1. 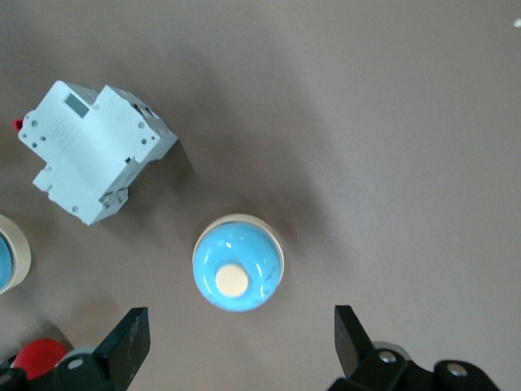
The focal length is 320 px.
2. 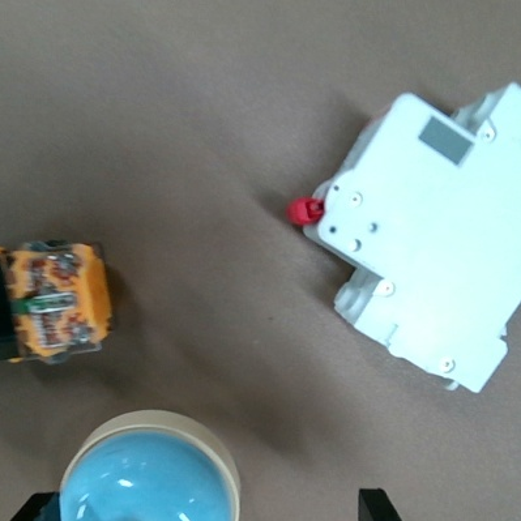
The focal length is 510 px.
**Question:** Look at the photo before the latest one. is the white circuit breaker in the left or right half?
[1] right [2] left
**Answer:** 2

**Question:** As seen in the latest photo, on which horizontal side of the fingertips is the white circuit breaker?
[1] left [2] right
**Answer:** 2

